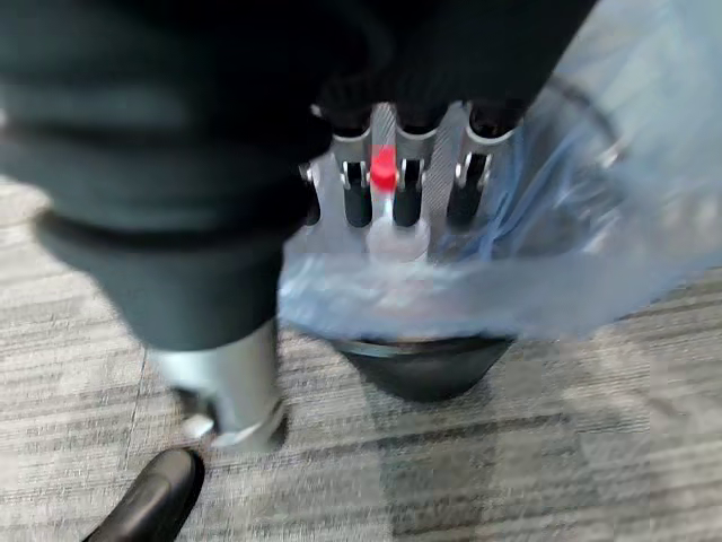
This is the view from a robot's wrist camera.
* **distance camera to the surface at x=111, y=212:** 6.8 cm
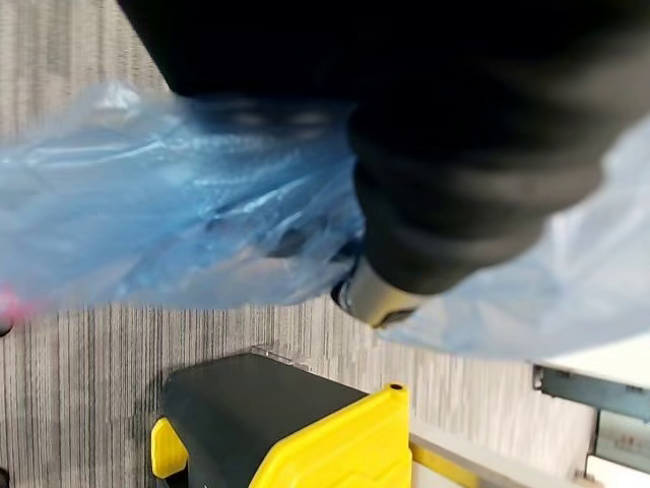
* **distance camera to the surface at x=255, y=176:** 8.9 cm
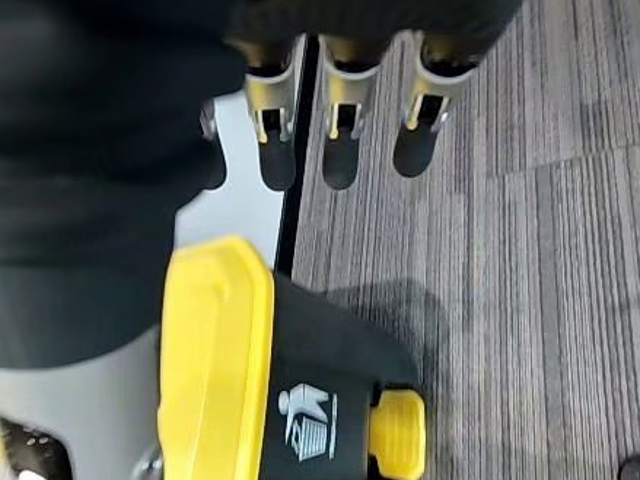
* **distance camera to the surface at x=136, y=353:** 5.7 cm
